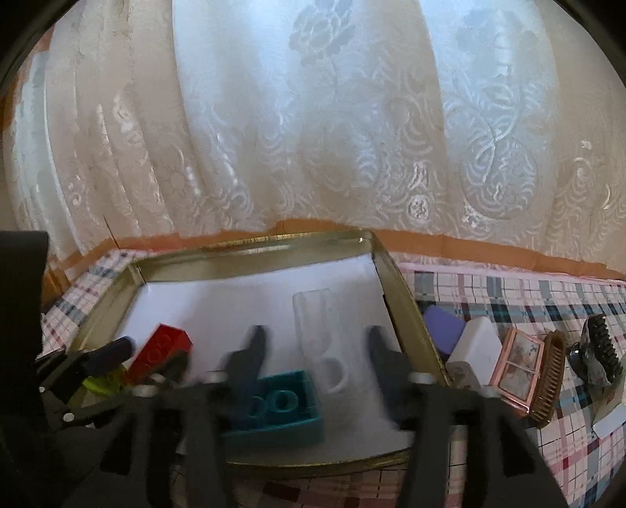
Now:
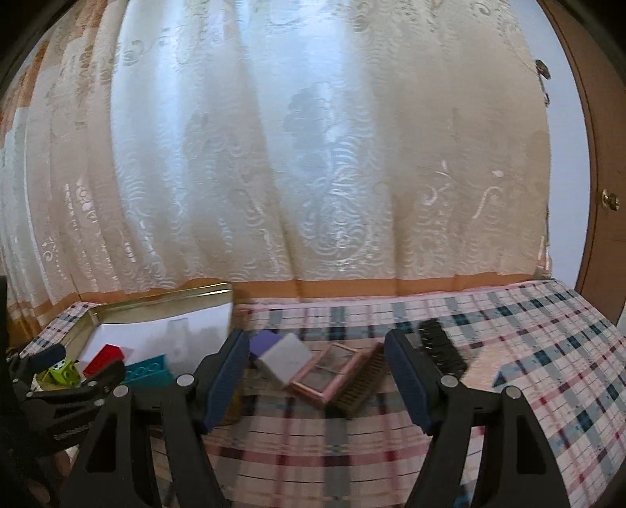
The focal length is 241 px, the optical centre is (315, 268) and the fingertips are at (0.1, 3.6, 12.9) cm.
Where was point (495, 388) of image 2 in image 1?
out of view
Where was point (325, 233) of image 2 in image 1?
[495, 184]
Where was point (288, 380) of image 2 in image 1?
[486, 385]
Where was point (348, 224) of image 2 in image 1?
[523, 180]
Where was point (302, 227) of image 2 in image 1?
[470, 169]
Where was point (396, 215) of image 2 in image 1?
[558, 183]
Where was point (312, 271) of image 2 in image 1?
[466, 227]
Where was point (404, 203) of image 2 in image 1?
[564, 171]
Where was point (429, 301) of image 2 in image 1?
[565, 283]
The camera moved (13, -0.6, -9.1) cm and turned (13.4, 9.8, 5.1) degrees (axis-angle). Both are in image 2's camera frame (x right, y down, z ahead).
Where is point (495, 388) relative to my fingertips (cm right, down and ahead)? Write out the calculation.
Same point in image 1: out of view, so can't triangulate
Estimated depth ≈ 16.6 cm
Right of the camera ≈ 17.8 cm
Down from the camera ≈ 11.9 cm
Offset = (right, down, depth) - fingertips = (17.8, 11.9, 16.6) - (0.1, 3.6, 12.9) = (17.7, 8.3, 3.7) cm
Between the fingers? no
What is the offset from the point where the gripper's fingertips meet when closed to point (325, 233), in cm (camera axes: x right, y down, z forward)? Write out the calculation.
Same point in image 1: (495, 184)
Lens distortion: too large to triangulate
Estimated depth ≈ 32.0 cm
Right of the camera = (x - centre x) * depth / focal length = (325 - 315) * 32.0 / 241 = 1.3 cm
Down from the camera = (y - centre y) * depth / focal length = (233 - 268) * 32.0 / 241 = -4.6 cm
Offset = (right, down, depth) - fingertips = (1.3, -4.6, 32.0) - (0.1, 3.6, 12.9) = (1.2, -8.2, 19.1) cm
Between the fingers? no
